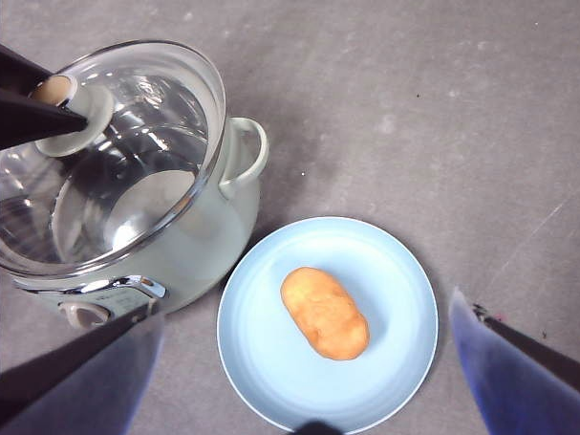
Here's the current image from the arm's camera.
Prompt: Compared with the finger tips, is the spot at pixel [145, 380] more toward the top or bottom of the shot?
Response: The spot at pixel [145, 380] is closer to the bottom edge than the finger tips.

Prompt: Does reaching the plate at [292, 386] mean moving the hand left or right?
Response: Going by the photo, left.

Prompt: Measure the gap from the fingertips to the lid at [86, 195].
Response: Around 420 millimeters, I'd say.

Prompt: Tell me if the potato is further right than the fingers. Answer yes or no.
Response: Yes

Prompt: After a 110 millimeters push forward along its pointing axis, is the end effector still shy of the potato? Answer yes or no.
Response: Yes

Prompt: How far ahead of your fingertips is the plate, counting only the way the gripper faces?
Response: 193 millimeters ahead.

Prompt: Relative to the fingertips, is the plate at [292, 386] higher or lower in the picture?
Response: The plate at [292, 386] is lower in the picture.

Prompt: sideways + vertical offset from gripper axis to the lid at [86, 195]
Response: It's 242 millimeters left and 65 millimeters down.

